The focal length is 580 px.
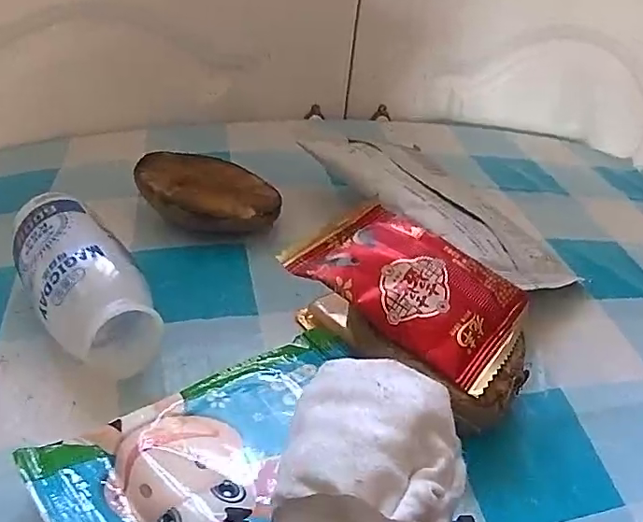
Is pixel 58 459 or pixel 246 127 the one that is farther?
pixel 246 127

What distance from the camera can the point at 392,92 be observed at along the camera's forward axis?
1.429ft

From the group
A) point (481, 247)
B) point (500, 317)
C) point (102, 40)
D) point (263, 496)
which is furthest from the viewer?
point (102, 40)

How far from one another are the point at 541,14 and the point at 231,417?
408 millimetres

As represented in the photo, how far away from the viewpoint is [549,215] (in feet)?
1.113

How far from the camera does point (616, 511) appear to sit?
6.36 inches

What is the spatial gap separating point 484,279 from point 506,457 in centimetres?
6.2

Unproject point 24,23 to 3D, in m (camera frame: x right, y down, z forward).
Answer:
(-0.198, -0.172, 0.331)

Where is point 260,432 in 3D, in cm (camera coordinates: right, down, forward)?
(-1.9, 5.1, 16.5)

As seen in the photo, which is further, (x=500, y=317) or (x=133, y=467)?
(x=500, y=317)

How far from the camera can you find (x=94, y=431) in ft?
0.538

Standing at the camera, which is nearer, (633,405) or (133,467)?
(133,467)

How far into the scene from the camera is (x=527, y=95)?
460 millimetres

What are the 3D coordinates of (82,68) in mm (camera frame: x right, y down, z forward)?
(-164, -142, 363)

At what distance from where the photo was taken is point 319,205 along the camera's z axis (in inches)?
12.35

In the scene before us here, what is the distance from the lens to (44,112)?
1.218 feet

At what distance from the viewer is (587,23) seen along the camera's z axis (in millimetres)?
425

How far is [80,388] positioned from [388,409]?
0.124 meters

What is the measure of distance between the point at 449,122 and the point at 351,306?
312 millimetres

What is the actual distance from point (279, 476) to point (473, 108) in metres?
0.407

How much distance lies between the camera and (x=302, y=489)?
111mm

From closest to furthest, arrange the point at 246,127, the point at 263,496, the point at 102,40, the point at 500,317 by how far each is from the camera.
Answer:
the point at 263,496, the point at 500,317, the point at 102,40, the point at 246,127

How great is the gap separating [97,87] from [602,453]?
0.378 metres
